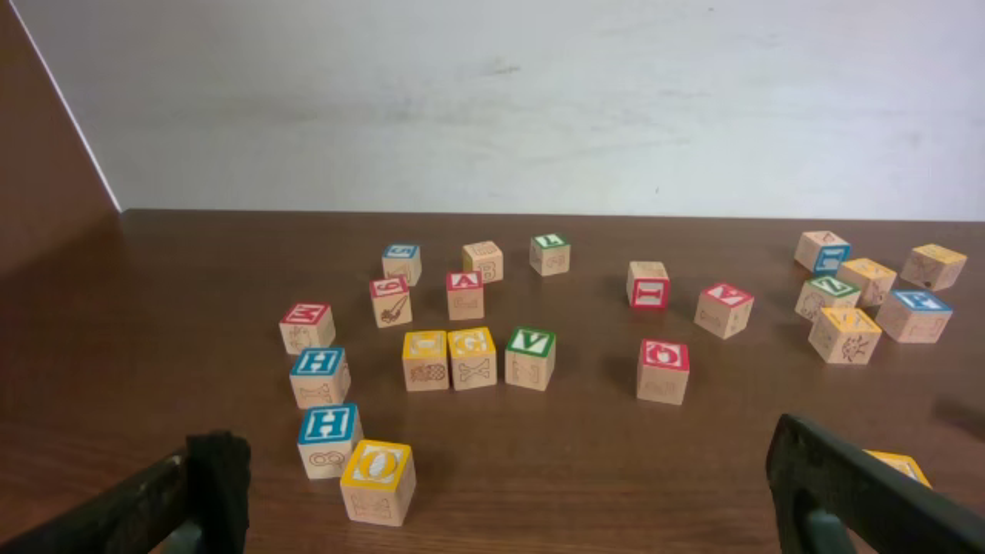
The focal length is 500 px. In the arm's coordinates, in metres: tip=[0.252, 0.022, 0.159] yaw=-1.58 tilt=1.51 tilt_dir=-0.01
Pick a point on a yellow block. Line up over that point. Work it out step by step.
Yellow block: pixel (377, 462)
Where the gripper would land: below the image
Offset right in the image ≈ -0.062 m
Offset up in the image ≈ 0.115 m
Image right, in the arm's axes = (cos(yaw), sin(yaw)) = (cos(-1.58), sin(-1.58)) = (-0.009, -1.000)
Image up, in the arm's axes = (-sin(yaw), cos(yaw)) = (1.000, -0.009)
Move = offset right × image right + offset up × image up = -0.062 × (-0.009, -1.000) + 0.115 × (1.000, -0.009) = (0.116, 0.061) m
New position = tip + move = (0.252, 0.022) + (0.116, 0.061) = (0.368, 0.083) m
Distance to move = √(0.116² + 0.061²) = 0.131 m
Lined up before the move (within 0.02 m)? 0.131 ≥ 0.02, so no
